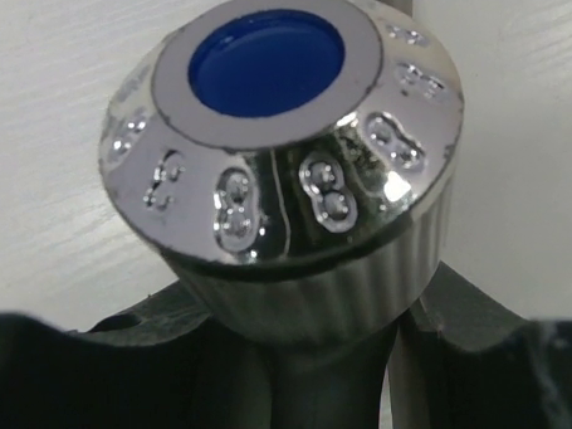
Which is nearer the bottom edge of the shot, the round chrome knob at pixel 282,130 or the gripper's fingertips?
The gripper's fingertips.
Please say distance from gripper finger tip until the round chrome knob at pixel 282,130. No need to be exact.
Approximately 9 centimetres.
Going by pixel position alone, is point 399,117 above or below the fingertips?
Above.
